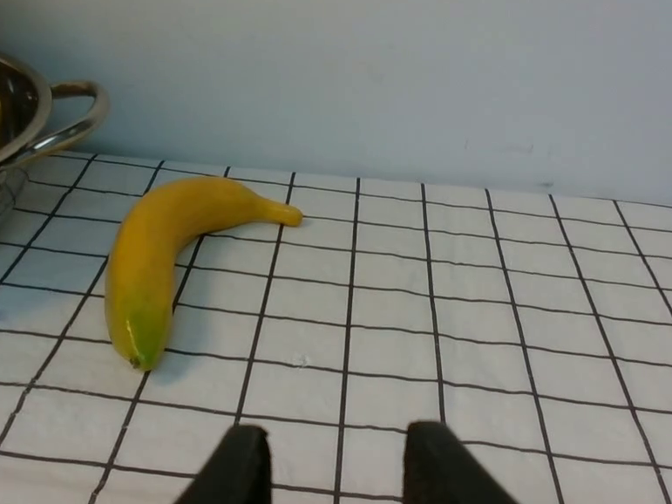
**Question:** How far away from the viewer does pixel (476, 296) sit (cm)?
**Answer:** 47.4 centimetres.

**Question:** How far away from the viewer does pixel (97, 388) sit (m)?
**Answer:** 0.371 metres.

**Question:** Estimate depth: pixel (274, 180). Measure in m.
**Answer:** 0.585 metres.

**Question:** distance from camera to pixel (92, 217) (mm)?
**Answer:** 509 millimetres.

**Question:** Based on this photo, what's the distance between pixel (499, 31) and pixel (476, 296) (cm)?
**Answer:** 19.0 centimetres.

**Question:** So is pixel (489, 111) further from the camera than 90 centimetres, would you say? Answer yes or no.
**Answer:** No.

